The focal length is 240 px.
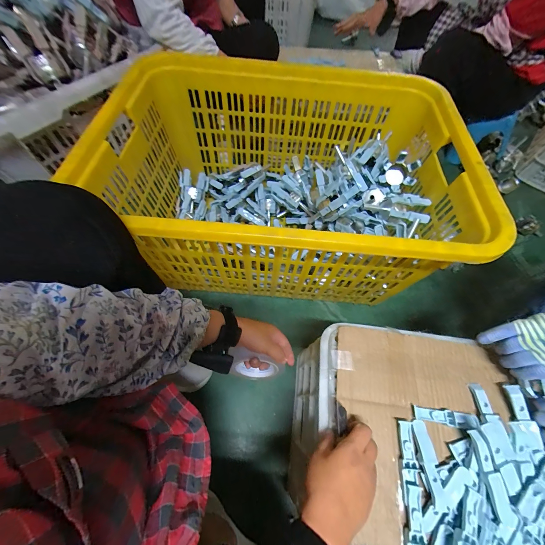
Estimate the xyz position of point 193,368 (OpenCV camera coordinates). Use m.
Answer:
(-0.190, 0.233, 0.588)

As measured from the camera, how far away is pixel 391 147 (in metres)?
0.779

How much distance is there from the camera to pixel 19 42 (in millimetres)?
549

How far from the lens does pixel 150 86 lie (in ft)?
2.115

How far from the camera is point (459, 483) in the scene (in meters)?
0.326

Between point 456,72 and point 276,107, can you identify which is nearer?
point 276,107

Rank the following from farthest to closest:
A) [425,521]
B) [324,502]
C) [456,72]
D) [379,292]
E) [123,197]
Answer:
1. [456,72]
2. [379,292]
3. [123,197]
4. [425,521]
5. [324,502]

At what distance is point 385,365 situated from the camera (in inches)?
16.07

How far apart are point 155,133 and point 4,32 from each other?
33.0cm

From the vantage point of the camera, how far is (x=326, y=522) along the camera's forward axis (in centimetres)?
25.3

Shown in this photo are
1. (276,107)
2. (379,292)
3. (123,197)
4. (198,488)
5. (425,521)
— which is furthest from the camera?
(276,107)

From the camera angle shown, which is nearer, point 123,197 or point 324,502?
point 324,502

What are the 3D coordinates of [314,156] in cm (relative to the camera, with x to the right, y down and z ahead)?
(15.2, -41.6, 87.1)

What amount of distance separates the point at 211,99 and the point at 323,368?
2.634 feet

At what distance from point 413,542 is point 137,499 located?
13.82 inches

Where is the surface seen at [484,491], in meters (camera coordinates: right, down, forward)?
(0.281, 0.289, 0.321)

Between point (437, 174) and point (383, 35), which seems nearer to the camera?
point (437, 174)

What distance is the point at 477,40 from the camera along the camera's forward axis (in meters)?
0.793

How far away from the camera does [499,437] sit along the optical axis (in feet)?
1.102

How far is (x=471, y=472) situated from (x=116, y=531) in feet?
1.471

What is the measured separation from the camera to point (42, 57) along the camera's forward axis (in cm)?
57.0

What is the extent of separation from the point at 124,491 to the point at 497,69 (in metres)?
1.424

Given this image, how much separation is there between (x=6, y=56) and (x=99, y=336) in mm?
802
